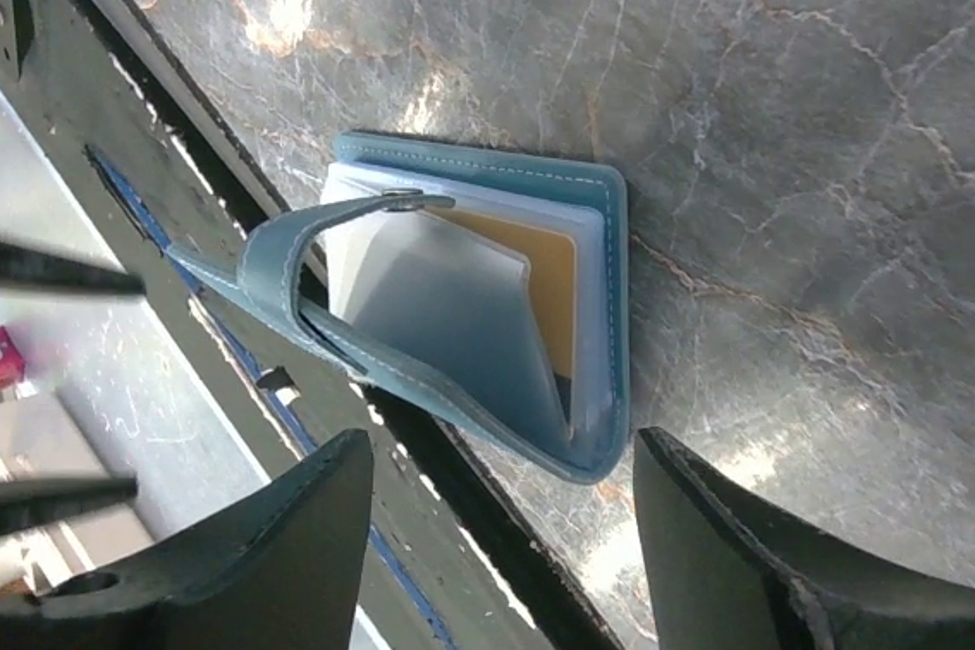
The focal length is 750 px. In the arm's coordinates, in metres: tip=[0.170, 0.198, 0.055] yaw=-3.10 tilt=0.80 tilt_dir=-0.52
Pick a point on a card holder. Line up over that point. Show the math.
Card holder: pixel (444, 332)
Spot straight below the gripper: (618, 367)
Offset right in the image ≈ -0.040 m
Offset up in the image ≈ 0.004 m
Image right, in the arm's axes = (cos(yaw), sin(yaw)) = (cos(-3.10), sin(-3.10)) = (-0.999, -0.042)
Image up, in the arm's axes = (-sin(yaw), cos(yaw)) = (0.042, -0.999)
Move = offset right × image right + offset up × image up = -0.040 × (-0.999, -0.042) + 0.004 × (0.042, -0.999) = (0.040, -0.002) m
Goal = tip + move = (0.170, 0.198) + (0.040, -0.002) = (0.210, 0.196) m
Length of the move = √(0.040² + (-0.002)²) = 0.040 m
Already lined up (within 0.02 m)? 0.040 ≥ 0.02, so no
